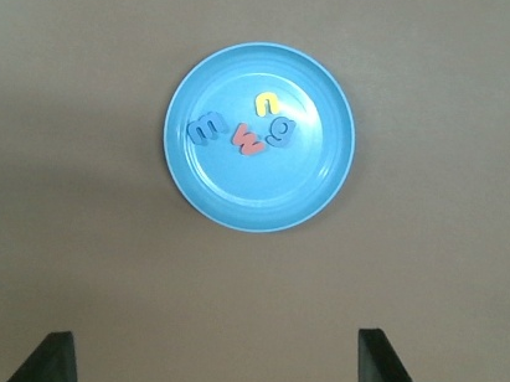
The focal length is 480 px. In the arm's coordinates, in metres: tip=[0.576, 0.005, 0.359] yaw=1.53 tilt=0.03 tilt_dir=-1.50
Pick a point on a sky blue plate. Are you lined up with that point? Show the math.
Sky blue plate: at (262, 163)
Spot straight below the gripper: (247, 177)
Offset right in the picture ≈ 0.015 m
Offset up in the picture ≈ 0.016 m
Picture right, in the arm's axes = (cos(yaw), sin(yaw)) = (cos(1.53), sin(1.53)) = (0.041, 0.999)
Picture up, in the arm's axes = (-sin(yaw), cos(yaw)) = (-0.999, 0.041)
Move = offset right · picture right + offset up · picture up = 0.015 · (0.041, 0.999) + 0.016 · (-0.999, 0.041) = (-0.015, 0.016) m
Target = tip + move = (0.576, 0.005) + (-0.015, 0.016) = (0.561, 0.021) m
Length of the move = √((-0.015)² + 0.016²) = 0.022 m
Lined up (within 0.02 m)? 0.022 ≥ 0.02, so no
